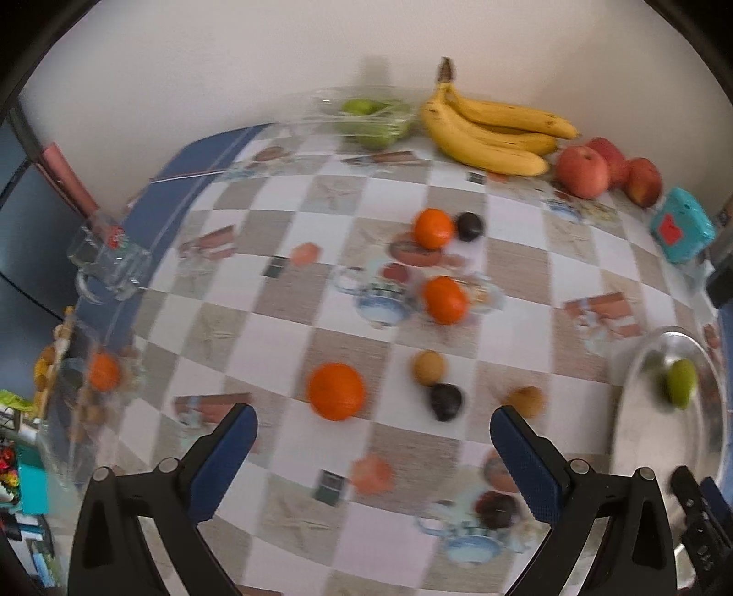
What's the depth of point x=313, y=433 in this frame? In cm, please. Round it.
19 centimeters

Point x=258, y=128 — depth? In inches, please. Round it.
16 inches

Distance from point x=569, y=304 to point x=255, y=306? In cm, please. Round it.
29 centimeters

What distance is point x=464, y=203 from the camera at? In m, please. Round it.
0.27 meters

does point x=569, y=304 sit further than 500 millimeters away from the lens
No

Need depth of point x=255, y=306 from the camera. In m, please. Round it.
0.25 meters

